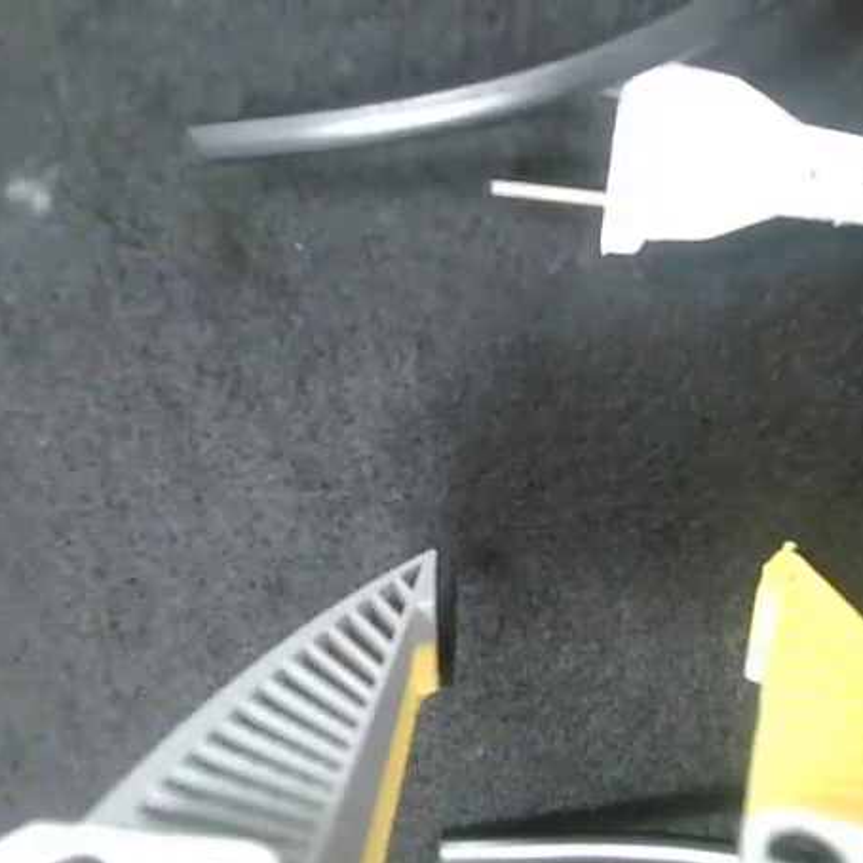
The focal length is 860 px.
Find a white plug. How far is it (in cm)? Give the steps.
Pixel: (711, 160)
Endpoints: (700, 69), (716, 236)
Size in the image = sqrt((716 - 700)**2 + (236 - 69)**2) = 168 px
Real size ~ 1.9 cm
Distance = focal length * real size / size in the image = 860 * 1.9 / 168 = 9.7 cm
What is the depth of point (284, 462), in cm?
12.6
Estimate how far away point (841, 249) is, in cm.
11.4
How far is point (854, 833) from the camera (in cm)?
7.3
